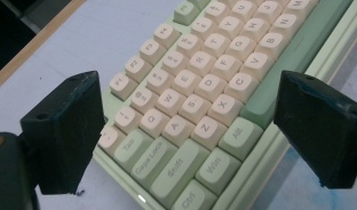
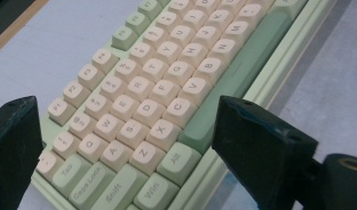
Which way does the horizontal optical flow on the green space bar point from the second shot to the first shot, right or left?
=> Right.
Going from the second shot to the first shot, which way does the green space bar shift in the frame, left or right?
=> Right.
